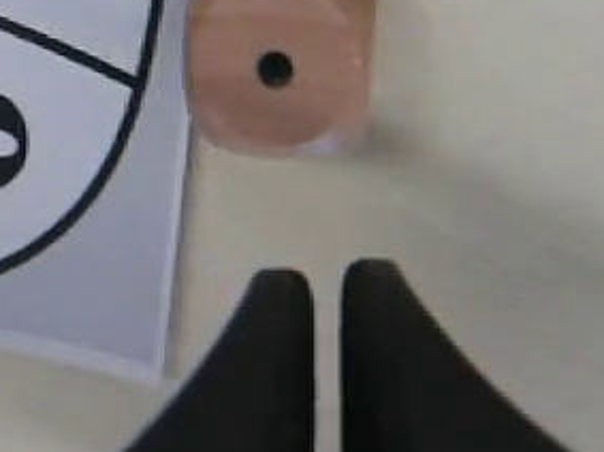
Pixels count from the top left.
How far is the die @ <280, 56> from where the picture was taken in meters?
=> 0.16
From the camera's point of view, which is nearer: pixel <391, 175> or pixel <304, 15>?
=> pixel <304, 15>
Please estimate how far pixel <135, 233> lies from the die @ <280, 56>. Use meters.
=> 0.06
